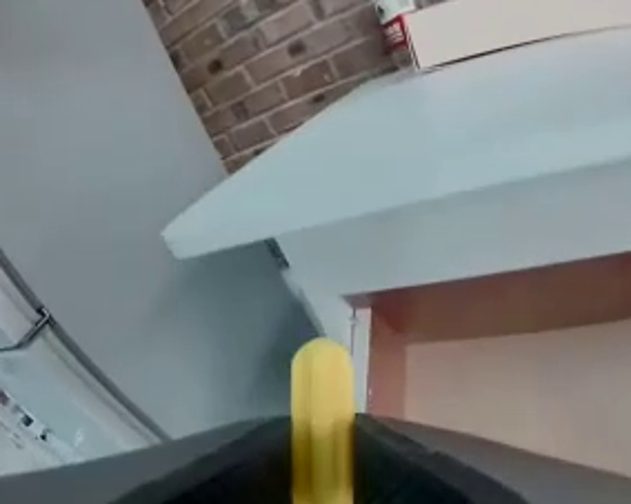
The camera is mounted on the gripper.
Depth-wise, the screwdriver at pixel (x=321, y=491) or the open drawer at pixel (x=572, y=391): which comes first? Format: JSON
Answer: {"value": "screwdriver"}
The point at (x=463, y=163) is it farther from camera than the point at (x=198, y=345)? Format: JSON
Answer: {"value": false}
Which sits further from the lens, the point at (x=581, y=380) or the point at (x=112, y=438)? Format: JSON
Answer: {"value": "point at (x=112, y=438)"}
